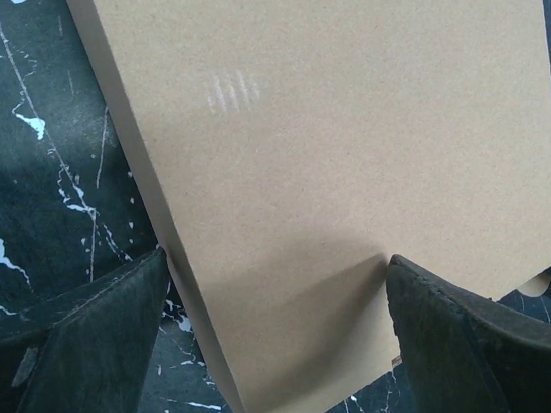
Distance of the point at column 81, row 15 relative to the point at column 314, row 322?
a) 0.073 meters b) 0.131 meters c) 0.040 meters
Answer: b)
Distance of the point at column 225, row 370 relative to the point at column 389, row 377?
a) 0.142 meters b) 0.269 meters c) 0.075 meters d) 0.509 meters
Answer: a)
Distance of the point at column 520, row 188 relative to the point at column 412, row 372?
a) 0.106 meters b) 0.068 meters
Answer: a)
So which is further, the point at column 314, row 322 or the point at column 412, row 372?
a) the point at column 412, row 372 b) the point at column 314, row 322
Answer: b)
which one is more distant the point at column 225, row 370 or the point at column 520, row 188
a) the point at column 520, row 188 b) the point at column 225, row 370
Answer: a)
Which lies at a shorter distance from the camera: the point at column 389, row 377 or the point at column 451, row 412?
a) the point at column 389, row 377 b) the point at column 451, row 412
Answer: b)
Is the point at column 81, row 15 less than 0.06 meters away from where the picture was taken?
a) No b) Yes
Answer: a)
